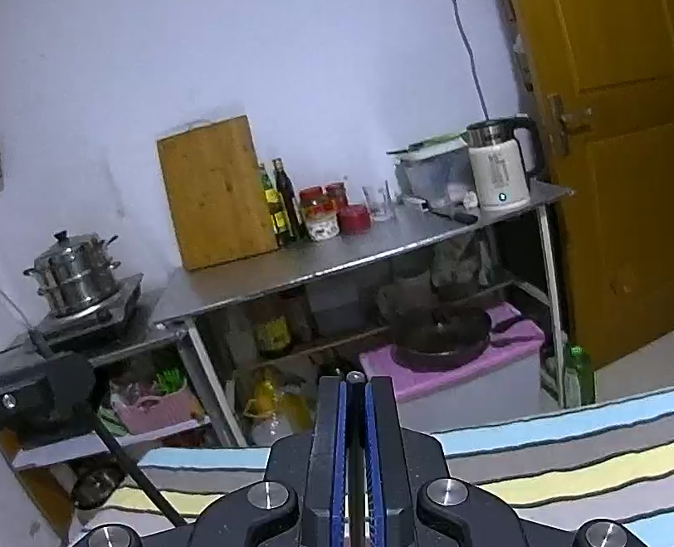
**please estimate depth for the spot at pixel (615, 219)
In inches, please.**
Approximately 59.2 in

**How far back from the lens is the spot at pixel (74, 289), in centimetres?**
Approximately 129.6 cm

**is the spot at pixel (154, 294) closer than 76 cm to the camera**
No

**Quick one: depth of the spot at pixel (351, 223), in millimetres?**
Approximately 1568 mm

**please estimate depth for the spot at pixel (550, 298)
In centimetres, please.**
Approximately 142.8 cm

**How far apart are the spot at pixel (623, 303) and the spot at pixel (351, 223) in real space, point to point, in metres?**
Approximately 0.999 m

